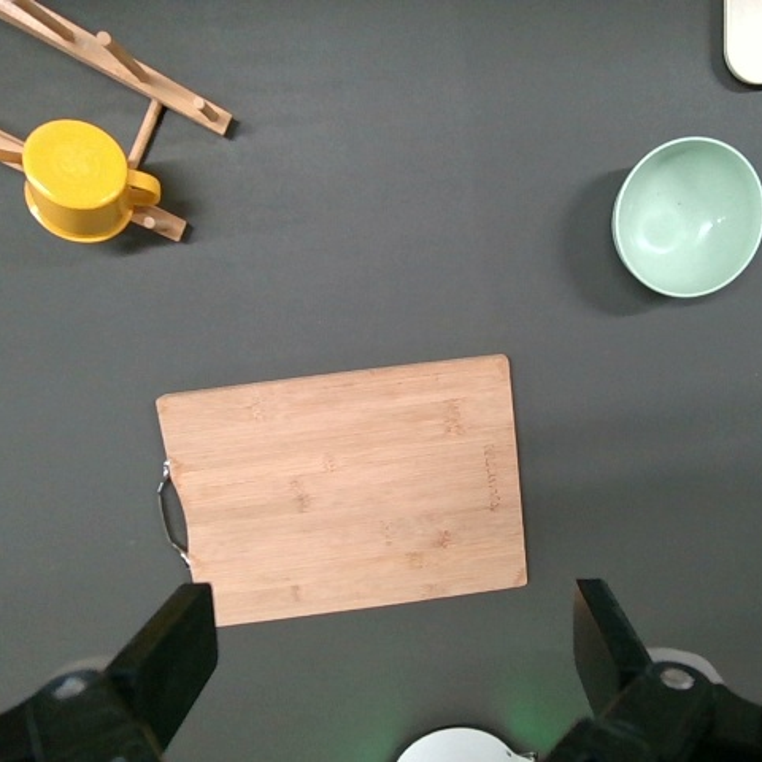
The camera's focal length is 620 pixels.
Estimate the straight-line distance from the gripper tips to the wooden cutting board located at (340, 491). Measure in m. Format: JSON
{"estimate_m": 0.442}
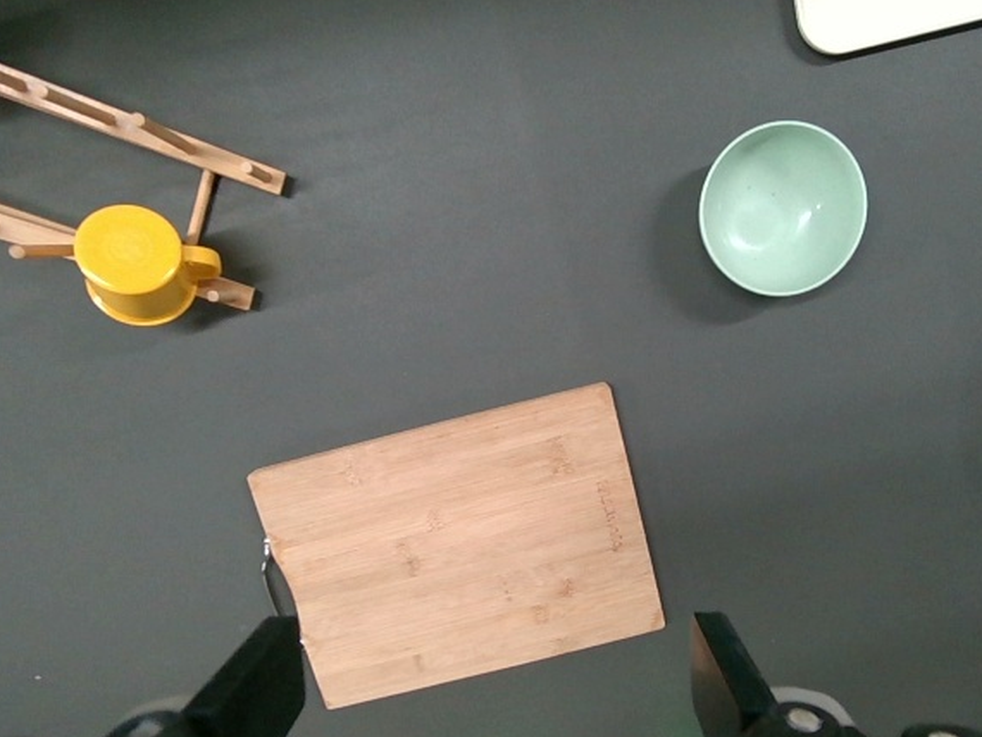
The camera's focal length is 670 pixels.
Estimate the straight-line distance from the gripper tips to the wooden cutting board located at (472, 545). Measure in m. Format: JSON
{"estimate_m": 0.449}
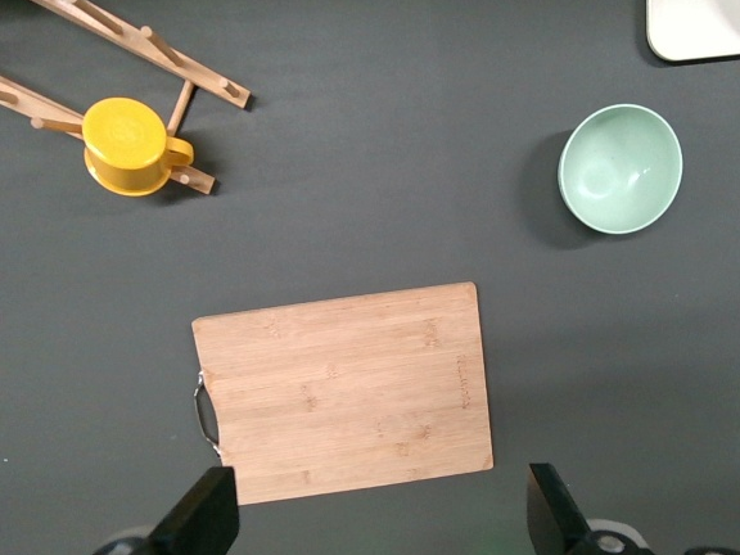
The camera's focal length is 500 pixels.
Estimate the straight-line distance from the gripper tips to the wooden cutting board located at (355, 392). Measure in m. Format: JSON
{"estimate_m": 0.440}
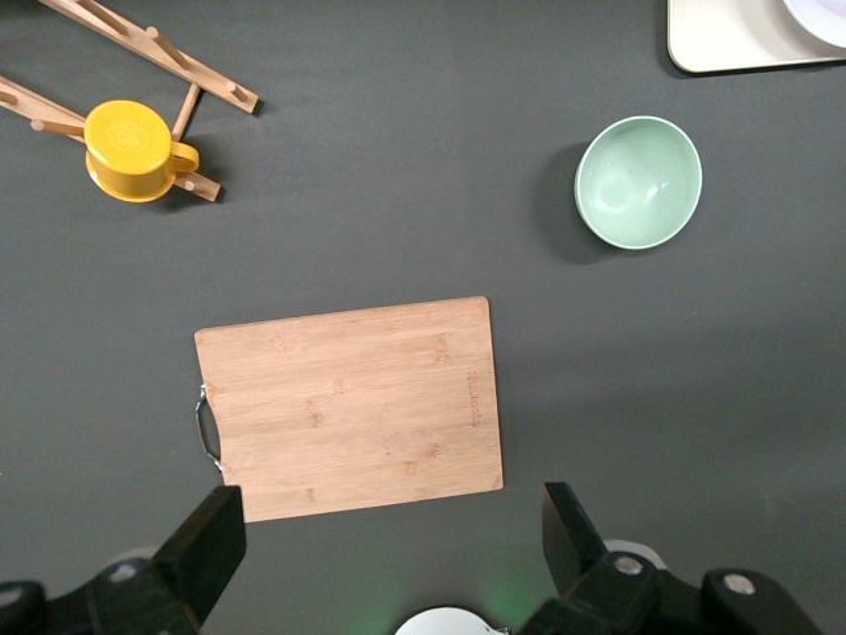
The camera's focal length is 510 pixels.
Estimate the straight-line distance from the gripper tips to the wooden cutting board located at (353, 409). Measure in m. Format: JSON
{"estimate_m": 0.442}
